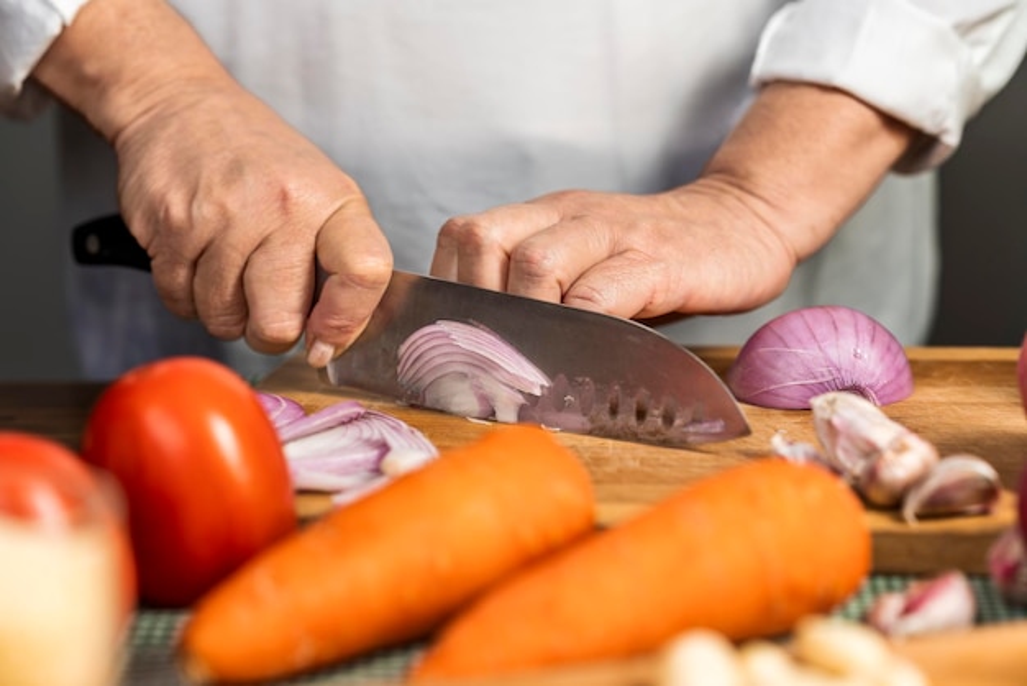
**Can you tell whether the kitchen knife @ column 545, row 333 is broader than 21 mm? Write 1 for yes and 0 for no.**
1

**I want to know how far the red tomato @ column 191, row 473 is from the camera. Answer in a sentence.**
From where the picture was taken, the red tomato @ column 191, row 473 is about 718 mm away.

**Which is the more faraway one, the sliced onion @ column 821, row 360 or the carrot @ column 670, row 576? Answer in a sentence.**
Of the sliced onion @ column 821, row 360 and the carrot @ column 670, row 576, the more distant from the viewpoint is the sliced onion.

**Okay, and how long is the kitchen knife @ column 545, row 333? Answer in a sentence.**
Lengthwise, the kitchen knife @ column 545, row 333 comes in at around 291 mm.

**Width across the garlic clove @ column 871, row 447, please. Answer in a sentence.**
The garlic clove @ column 871, row 447 is roughly 27 mm across.

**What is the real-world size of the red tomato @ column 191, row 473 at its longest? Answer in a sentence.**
Along its longest axis, the red tomato @ column 191, row 473 measures 75 mm.

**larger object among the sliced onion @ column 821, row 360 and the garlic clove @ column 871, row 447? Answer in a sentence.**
Measured along its longest side, the larger of the sliced onion @ column 821, row 360 and the garlic clove @ column 871, row 447 is the sliced onion.

